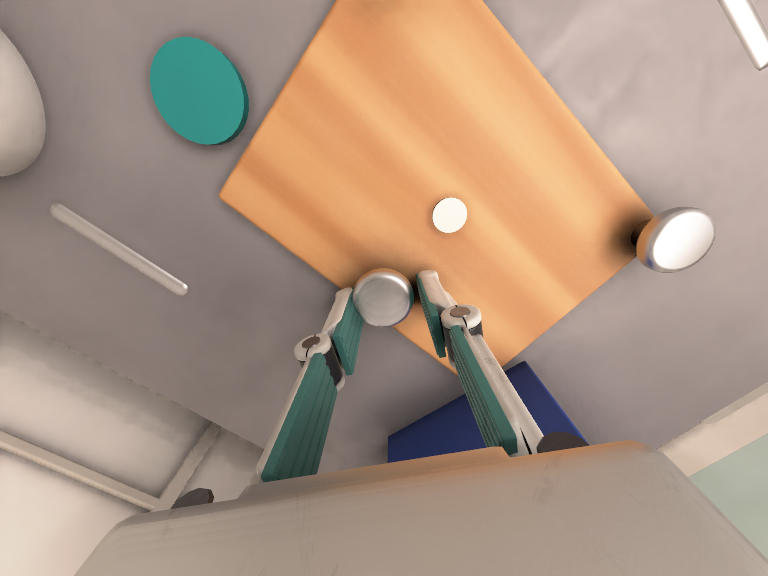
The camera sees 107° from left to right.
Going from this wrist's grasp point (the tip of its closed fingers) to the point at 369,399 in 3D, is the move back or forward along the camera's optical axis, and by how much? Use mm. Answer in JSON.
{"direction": "forward", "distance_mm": 57}

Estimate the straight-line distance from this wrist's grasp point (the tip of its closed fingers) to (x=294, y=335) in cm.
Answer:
7.9

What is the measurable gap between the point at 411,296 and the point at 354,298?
3.3 cm

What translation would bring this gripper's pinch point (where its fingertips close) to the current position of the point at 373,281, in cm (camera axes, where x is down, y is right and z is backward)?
(-1.6, -0.9, 1.2)

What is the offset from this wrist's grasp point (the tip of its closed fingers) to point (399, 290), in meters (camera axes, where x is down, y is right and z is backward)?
(-0.011, 0.005, 0.010)

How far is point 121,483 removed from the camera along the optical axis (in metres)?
0.212

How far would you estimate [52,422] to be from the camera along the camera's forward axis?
21.5cm

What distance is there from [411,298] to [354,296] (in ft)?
0.107

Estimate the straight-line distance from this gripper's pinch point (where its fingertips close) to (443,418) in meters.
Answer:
0.109

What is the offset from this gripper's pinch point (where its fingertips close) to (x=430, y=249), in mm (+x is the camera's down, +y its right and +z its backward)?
(-36, 25, -6)

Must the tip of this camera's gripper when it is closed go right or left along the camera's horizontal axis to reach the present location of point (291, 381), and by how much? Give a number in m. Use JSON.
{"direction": "left", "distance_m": 0.075}

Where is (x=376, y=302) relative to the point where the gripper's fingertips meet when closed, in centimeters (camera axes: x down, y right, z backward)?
(-0.4, -0.8, 0.7)

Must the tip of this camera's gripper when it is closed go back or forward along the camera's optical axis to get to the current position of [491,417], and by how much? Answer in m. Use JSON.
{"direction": "back", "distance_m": 0.097}

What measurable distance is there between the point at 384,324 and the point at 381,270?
0.033m

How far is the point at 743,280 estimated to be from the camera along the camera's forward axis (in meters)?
0.193

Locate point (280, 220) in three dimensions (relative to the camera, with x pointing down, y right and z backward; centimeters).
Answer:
(-4.0, -6.1, -17.1)

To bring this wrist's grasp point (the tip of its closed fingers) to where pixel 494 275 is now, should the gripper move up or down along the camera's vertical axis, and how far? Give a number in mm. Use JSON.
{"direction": "up", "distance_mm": 21}

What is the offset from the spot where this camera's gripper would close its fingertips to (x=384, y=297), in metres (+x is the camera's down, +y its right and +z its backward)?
(-0.007, -0.003, 0.008)

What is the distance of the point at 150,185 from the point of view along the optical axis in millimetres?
167

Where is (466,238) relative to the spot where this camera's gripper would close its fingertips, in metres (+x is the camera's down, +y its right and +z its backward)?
(-0.043, 0.047, -0.004)
